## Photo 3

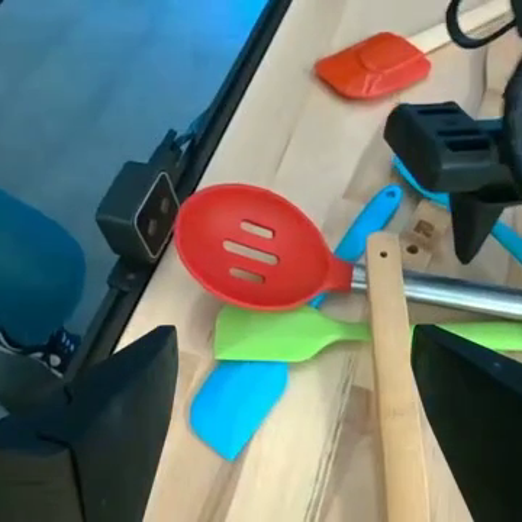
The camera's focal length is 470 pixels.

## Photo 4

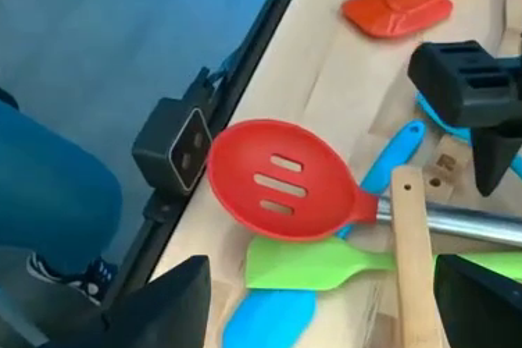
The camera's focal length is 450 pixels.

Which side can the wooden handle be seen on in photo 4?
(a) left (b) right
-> b
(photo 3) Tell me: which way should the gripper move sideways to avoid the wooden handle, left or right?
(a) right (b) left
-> b
